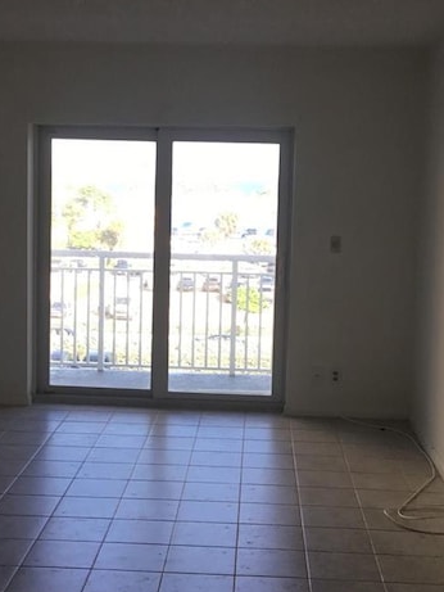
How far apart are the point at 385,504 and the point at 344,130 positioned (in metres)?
2.56

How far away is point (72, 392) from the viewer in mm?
6231

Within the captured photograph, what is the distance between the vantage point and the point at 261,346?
632 cm

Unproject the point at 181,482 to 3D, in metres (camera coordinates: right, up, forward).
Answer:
(-0.21, -0.98, 4.61)

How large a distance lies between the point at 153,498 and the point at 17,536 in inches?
29.6

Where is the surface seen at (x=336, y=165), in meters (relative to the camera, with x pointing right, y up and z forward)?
(0.77, 0.88, 5.82)

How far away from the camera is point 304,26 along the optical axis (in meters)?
4.83

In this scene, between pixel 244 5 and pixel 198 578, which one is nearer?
pixel 198 578

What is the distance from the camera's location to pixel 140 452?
16.7 ft

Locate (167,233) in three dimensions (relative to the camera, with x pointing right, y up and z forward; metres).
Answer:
(-0.38, 0.44, 6.06)

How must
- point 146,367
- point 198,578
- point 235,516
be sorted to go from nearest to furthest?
point 198,578, point 235,516, point 146,367

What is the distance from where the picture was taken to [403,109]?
5734 millimetres

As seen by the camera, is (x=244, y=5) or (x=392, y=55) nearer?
(x=244, y=5)

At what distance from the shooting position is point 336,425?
19.0ft

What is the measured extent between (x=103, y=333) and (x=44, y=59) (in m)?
1.98

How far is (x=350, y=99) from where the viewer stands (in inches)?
227

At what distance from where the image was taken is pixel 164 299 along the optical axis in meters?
6.12

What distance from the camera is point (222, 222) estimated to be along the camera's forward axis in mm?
6083

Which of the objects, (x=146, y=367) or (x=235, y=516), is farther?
(x=146, y=367)

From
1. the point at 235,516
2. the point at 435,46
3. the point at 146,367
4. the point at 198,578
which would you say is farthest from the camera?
the point at 146,367

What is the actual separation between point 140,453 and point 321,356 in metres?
1.55

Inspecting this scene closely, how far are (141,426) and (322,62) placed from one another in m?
2.67

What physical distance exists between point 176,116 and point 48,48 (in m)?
0.97
